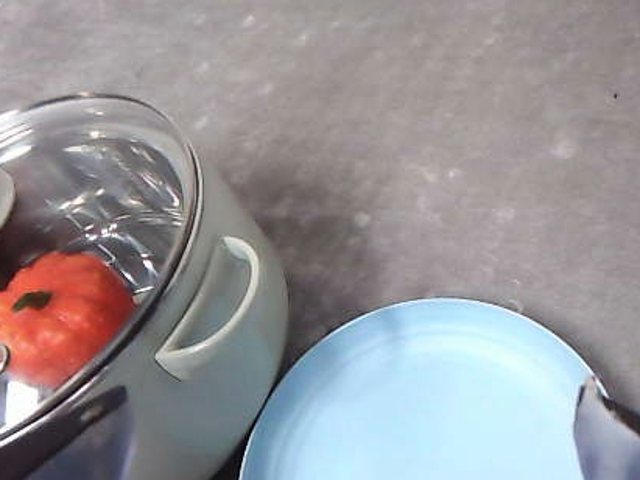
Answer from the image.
Operator: how far left-right is the blue plate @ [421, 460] relative to the hand
Robot: right: 0.036 m
Operator: How far ahead, along the approach direction, is the pumpkin from the gripper fingers?
Robot: 0.228 m
Operator: What's the depth of the steamer in this frame?
Robot: 0.347 m
Operator: What lateral offset do the fingertips have to make up to be aligned with the pumpkin?
Robot: left: 0.160 m
